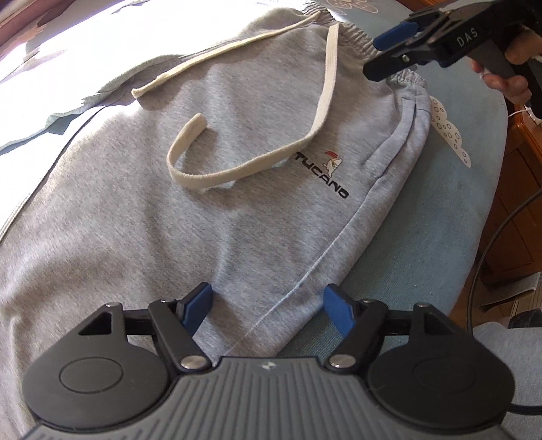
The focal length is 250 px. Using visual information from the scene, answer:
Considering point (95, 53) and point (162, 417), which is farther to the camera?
point (95, 53)

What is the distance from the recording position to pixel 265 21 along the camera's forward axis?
0.235m

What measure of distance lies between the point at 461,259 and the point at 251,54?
0.295 metres

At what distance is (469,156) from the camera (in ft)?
0.819

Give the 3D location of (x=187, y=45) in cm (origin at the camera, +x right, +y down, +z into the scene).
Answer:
(-8.8, -19.6, 20.8)

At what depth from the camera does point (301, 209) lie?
0.569 ft

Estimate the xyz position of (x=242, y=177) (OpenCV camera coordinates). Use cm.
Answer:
(-1.8, -3.5, 17.1)

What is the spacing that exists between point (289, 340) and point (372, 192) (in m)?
0.124

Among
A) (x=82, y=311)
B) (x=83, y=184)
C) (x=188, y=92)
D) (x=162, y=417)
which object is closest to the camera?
(x=162, y=417)

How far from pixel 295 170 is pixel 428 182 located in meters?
0.146

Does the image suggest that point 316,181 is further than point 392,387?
Yes

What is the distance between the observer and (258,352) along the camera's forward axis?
0.466 ft

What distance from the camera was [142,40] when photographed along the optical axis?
0.209 metres

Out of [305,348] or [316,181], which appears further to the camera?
[316,181]

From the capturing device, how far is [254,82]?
8.00 inches

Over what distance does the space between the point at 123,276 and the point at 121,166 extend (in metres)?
0.083

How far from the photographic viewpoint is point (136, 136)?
0.570 feet

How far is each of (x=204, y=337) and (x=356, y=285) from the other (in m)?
0.110

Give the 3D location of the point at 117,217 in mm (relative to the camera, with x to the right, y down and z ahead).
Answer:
(-106, -8, 154)

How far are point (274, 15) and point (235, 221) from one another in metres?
0.277

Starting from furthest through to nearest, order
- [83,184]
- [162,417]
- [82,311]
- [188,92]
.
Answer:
[188,92] > [83,184] > [82,311] > [162,417]

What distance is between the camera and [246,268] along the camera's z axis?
15.6cm

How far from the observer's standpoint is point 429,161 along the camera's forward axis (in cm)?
22.7
